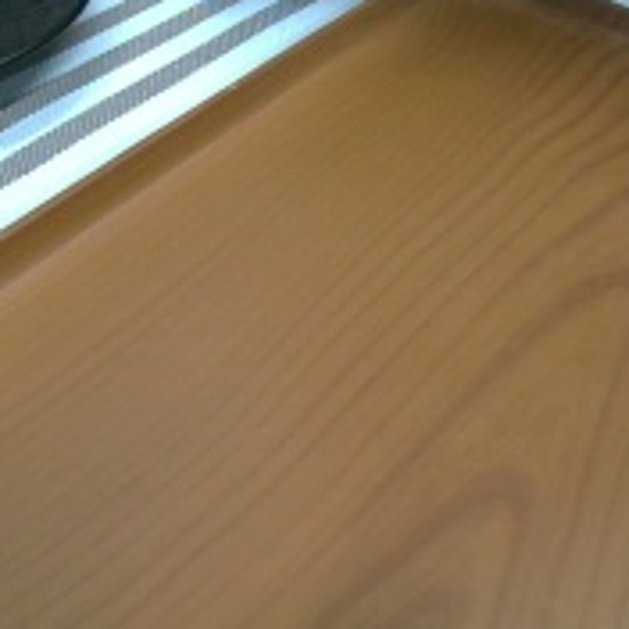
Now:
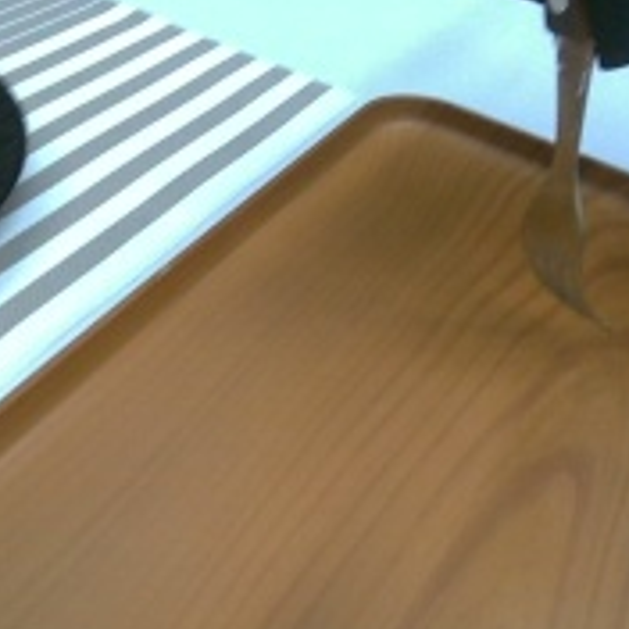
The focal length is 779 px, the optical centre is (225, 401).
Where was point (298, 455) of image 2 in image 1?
[359, 256]
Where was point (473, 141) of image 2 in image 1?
[537, 3]
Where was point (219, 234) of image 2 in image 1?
[284, 63]
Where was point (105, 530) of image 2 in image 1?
[173, 305]
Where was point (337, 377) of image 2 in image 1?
[398, 194]
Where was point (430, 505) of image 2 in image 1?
[488, 305]
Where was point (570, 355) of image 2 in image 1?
out of view
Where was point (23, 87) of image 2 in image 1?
out of view
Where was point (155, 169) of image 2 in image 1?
[218, 14]
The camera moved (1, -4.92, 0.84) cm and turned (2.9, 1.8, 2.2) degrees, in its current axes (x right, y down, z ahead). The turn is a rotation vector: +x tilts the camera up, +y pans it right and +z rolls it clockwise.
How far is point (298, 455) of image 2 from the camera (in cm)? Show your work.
Same point in image 1: (359, 256)
Lens distortion: small
Corrected for the turn = (359, 256) rotated by (-2.9, -1.8, -2.2) degrees = (328, 293)
Disparity in y = 293 − 455 = -162 px
Pixels from centre = 293 − 401 = -108 px
Depth = (focal length × move down − pixels from centre × move ahead) ÷ disparity = (779 × (-4.92) − (-108) × 0.84) ÷ (-162) = (-3832.68 − (-90.72)) ÷ (-162) = -3741.96 ÷ (-162) = 23.1 cm
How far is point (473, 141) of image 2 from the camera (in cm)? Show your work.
Same point in image 1: (537, 3)
Lens distortion: small
Corrected for the turn = (537, 3) rotated by (-2.9, -1.8, -2.2) degrees = (488, 45)
Disparity in y = 45 − 141 = -96 px
Pixels from centre = 45 − 401 = -356 px
Depth = (focal length × move down − pixels from centre × move ahead) ÷ disparity = (779 × (-4.92) − (-356) × 0.84) ÷ (-96) = (-3832.68 − (-299.04)) ÷ (-96) = -3533.64 ÷ (-96) = 36.8 cm
